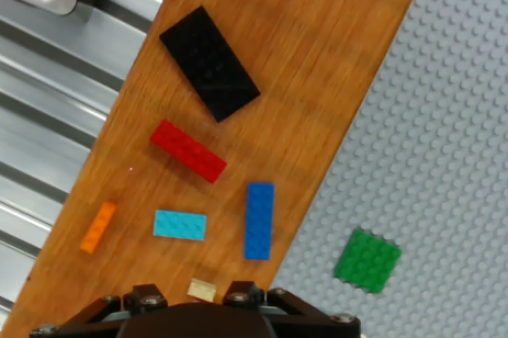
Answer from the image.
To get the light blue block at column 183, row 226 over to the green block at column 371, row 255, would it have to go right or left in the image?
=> Right.
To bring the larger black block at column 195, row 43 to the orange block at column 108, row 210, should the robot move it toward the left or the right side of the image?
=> Left.
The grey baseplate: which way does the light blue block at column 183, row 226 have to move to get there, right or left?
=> Right.
